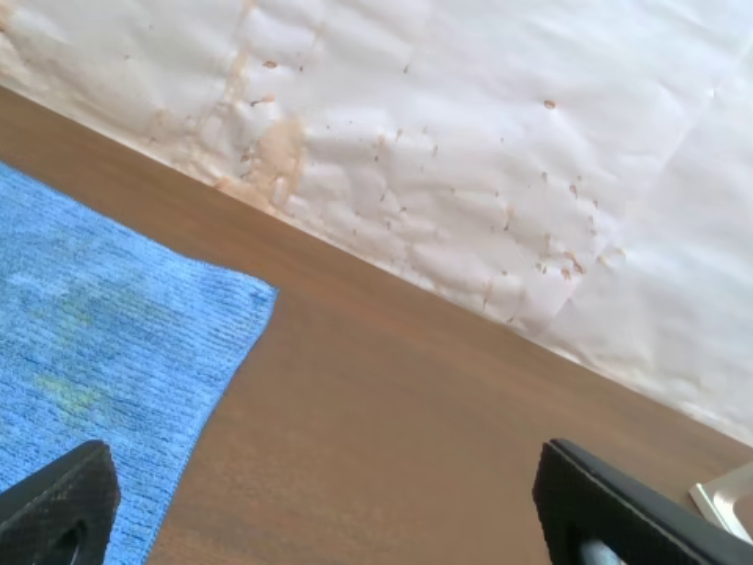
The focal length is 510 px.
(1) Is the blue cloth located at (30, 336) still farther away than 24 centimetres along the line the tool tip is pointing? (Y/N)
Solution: N.
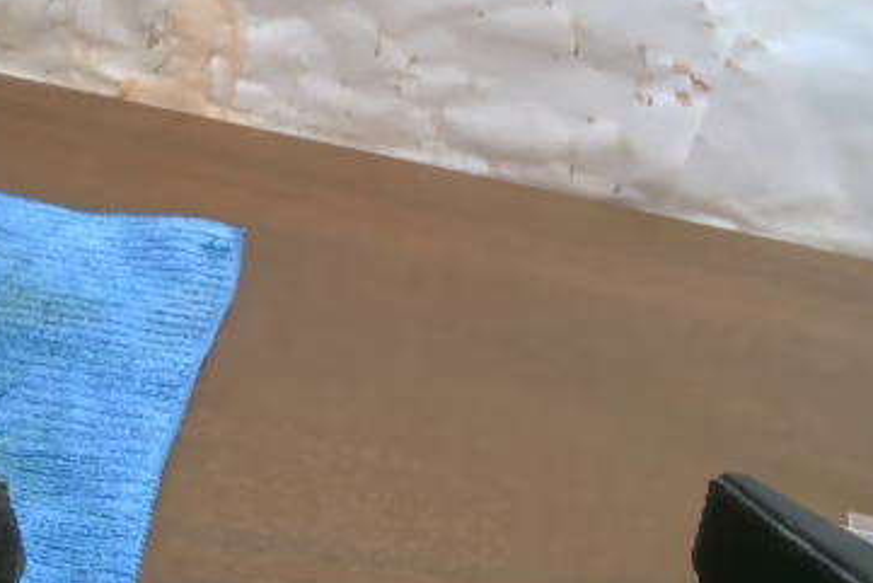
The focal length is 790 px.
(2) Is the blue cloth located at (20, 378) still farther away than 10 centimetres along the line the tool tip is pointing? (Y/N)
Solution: Y.
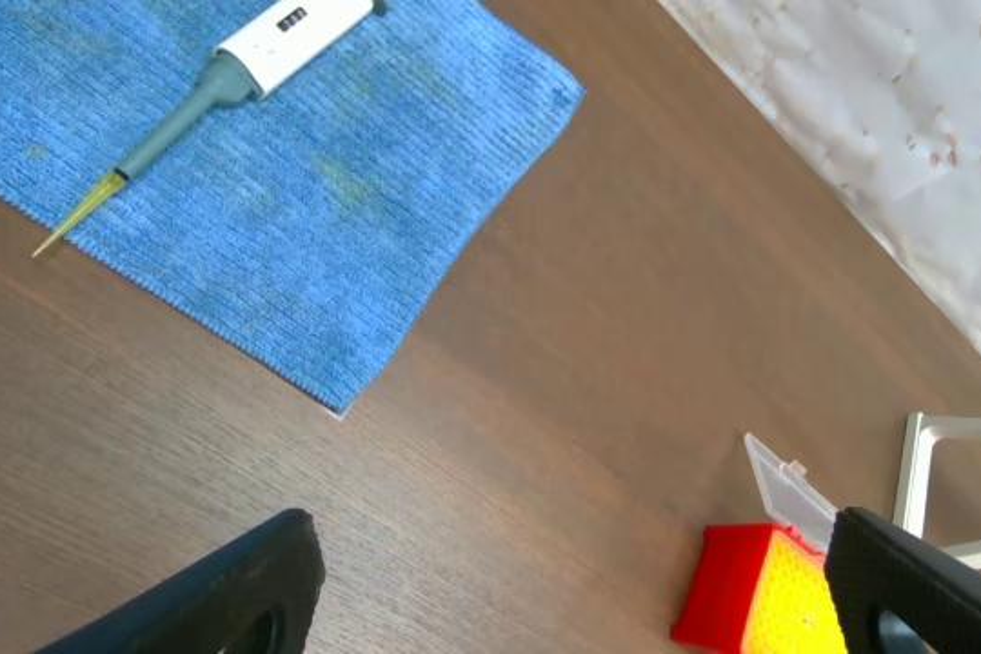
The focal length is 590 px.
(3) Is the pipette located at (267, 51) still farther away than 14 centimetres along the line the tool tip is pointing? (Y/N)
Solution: Y.
